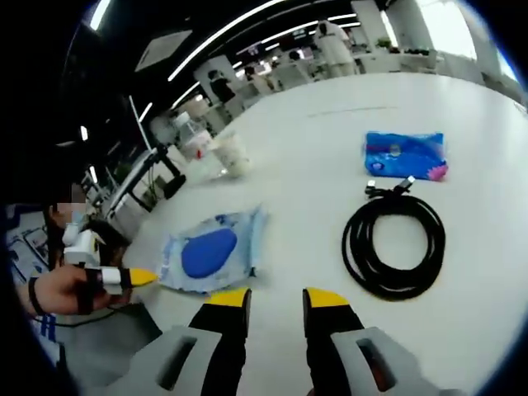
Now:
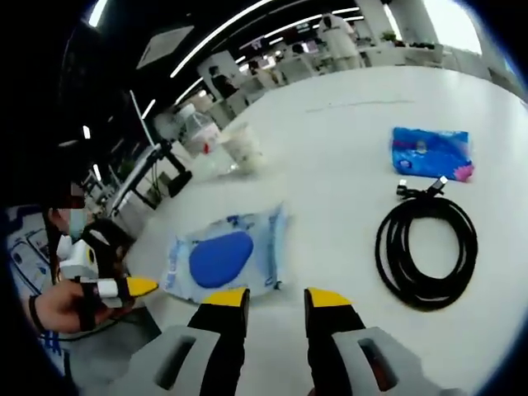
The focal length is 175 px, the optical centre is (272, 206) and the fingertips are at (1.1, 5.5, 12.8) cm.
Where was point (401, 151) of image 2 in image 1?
[374, 154]
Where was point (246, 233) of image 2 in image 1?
[231, 230]
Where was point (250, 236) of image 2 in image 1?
[234, 232]
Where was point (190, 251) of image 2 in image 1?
[182, 247]
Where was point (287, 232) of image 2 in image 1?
[265, 228]
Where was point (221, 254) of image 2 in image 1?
[209, 248]
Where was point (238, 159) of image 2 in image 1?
[227, 164]
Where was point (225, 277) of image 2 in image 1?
[211, 268]
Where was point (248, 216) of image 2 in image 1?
[233, 215]
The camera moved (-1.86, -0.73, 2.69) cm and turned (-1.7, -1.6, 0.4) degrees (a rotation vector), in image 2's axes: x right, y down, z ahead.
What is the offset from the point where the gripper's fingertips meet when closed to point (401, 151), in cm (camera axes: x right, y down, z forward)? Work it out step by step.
In image 1: (374, 154)
Lens distortion: too large to triangulate
Depth by eye ≈ 17.6 cm
Right of the camera ≈ 17.1 cm
Down from the camera ≈ -7.2 cm
From the fingertips = (right, down, depth) - fingertips = (17.1, -7.2, 17.6) - (1.1, 5.5, 12.8) = (16.0, -12.7, 4.8) cm
Between the fingers? no
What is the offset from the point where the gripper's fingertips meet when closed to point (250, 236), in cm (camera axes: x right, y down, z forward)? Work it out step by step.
In image 1: (234, 232)
Lens distortion: small
Without the rotation = (234, 232) rotated by (1.7, 1.6, -0.4) degrees = (239, 227)
Parallax in x = 239 - 250 = -11 px
Pixels from centre = 239 - 272 = -33 px
Depth = (focal length * move right - pixels from centre * move ahead) / parallax = (175 * (-1.86) - (-33) * 2.69) / (-11) = (-325.5 - (-88.77)) / (-11) = -236.73 / (-11) = 21.5 cm
Right of the camera = (x - centre x) * depth / focal length = (250 - 272) * 21.5 / 175 = -2.7 cm
Down from the camera = (y - centre y) * depth / focal length = (236 - 206) * 21.5 / 175 = 3.7 cm
From the fingertips = (right, down, depth) - fingertips = (-2.7, 3.7, 21.5) - (1.1, 5.5, 12.8) = (-3.8, -1.8, 8.7) cm
Between the fingers? no
